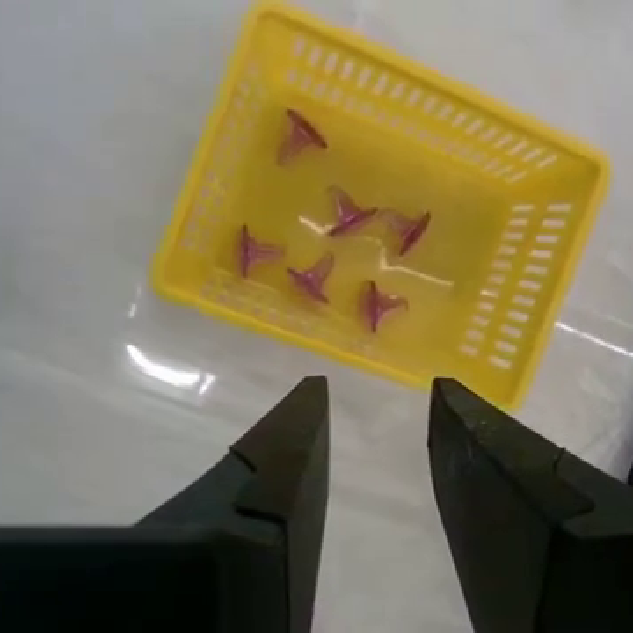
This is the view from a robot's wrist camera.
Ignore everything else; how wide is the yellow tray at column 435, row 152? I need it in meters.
0.152
